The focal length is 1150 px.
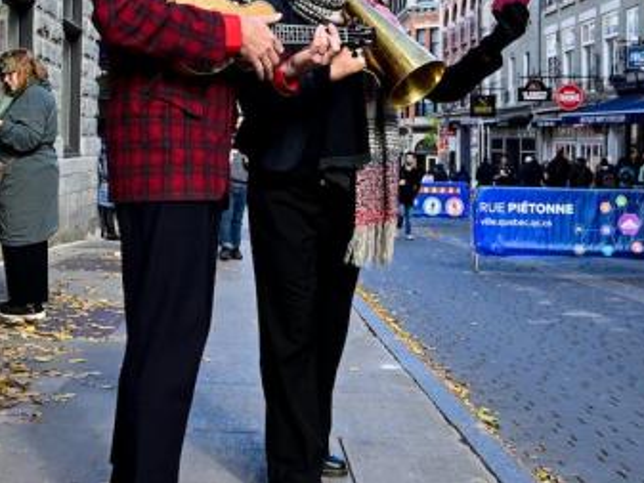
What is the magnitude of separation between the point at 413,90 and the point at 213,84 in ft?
2.79

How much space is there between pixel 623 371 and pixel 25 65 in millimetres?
4535

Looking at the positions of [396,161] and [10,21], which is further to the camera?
[10,21]

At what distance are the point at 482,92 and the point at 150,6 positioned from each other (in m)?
51.4

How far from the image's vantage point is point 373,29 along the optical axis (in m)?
3.46

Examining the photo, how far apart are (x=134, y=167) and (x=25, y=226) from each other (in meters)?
5.15

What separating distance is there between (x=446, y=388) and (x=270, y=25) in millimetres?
3348

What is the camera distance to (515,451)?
207 inches

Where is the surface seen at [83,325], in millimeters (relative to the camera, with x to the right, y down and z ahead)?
(-1646, 576, 7957)

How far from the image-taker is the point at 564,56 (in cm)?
4475

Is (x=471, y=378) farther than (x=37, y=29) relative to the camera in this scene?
No

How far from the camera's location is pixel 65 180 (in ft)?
52.2

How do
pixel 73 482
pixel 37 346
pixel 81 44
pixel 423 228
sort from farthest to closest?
1. pixel 423 228
2. pixel 81 44
3. pixel 37 346
4. pixel 73 482

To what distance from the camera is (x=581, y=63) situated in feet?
139

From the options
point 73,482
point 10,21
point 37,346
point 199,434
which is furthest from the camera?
point 10,21

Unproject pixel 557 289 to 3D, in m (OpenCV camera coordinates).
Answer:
(2.60, 0.52, 12.73)

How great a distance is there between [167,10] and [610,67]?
1474 inches

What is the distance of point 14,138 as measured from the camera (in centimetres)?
787

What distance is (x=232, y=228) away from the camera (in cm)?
1417

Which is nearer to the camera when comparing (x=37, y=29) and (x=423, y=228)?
(x=37, y=29)

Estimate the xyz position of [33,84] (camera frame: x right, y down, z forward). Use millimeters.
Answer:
(-2016, -1096, 7981)

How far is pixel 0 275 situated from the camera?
11.0 metres

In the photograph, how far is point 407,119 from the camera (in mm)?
4160
